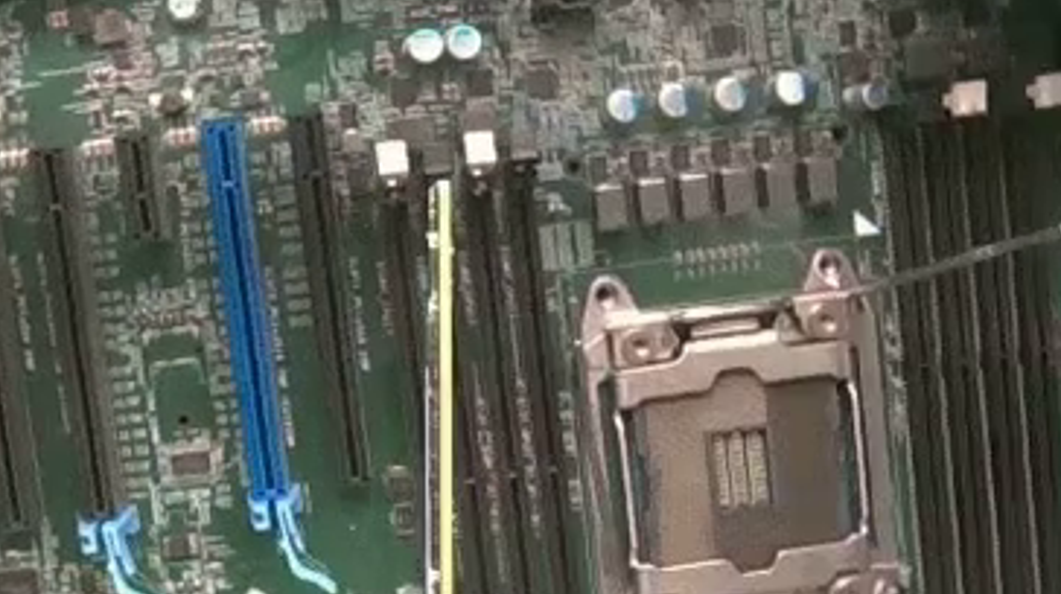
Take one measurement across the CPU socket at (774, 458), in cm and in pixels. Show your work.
Physical size ≈ 7.7 cm
Edges: (588, 477), (887, 448)
Size in pixels = √((887 − 588)² + (477 − 448)²) = 300 px
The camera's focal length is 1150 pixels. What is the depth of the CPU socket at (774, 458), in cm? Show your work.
Distance from the camera = focal length × physical size ÷ size in pixels = 1150 × 7.7 ÷ 300 = 29.5 cm
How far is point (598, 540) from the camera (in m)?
0.289
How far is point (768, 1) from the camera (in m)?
0.284
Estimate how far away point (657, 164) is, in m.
0.284
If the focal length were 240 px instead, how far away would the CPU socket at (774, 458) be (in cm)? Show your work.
Distance from the camera = focal length × physical size ÷ size in pixels = 240 × 7.7 ÷ 300 = 6.2 cm
